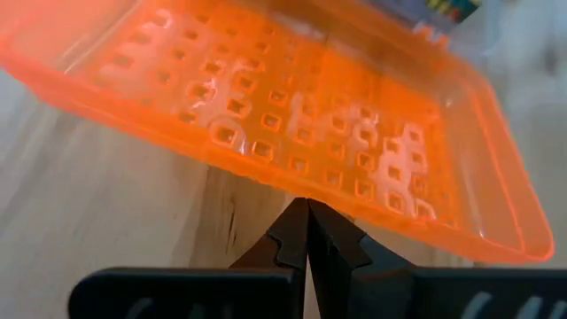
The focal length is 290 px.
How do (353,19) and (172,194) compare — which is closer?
(172,194)

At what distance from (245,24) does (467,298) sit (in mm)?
184

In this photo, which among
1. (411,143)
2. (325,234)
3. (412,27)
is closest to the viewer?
(325,234)

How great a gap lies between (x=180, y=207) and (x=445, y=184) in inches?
6.60

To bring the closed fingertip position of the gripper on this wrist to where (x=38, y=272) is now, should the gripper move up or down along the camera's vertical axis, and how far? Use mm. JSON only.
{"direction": "down", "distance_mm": 27}

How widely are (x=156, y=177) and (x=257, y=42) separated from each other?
102 mm

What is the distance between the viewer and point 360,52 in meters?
0.208

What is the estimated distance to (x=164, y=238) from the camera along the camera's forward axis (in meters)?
0.137

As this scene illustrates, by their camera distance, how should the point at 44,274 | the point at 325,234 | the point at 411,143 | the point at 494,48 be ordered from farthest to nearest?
the point at 494,48, the point at 411,143, the point at 44,274, the point at 325,234

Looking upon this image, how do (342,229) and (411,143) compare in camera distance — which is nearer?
(342,229)

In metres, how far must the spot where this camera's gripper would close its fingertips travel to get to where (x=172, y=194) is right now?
0.074

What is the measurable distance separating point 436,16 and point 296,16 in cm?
12.3

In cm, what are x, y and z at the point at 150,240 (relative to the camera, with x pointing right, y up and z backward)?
(-6.4, -3.7, -13.5)

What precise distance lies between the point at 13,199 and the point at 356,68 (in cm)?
20.2

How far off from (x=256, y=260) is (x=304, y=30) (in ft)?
0.576

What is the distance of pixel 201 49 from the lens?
16.4 cm

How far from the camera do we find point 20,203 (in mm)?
121

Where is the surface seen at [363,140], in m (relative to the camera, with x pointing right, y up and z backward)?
(0.050, 0.014, -0.182)

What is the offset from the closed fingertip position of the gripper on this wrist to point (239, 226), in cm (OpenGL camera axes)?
(-3.4, -1.5, -4.0)

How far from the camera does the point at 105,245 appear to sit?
0.417ft

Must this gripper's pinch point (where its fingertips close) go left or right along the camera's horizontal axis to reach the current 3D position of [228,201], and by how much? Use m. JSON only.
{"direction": "left", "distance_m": 0.040}

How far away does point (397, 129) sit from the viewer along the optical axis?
195mm

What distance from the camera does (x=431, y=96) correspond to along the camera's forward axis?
0.717 feet

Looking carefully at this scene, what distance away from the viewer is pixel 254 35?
0.592 feet

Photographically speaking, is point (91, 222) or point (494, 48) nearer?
point (91, 222)

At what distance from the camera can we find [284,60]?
18.2cm

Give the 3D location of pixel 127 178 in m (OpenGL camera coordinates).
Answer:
(-0.077, -0.008, -0.138)
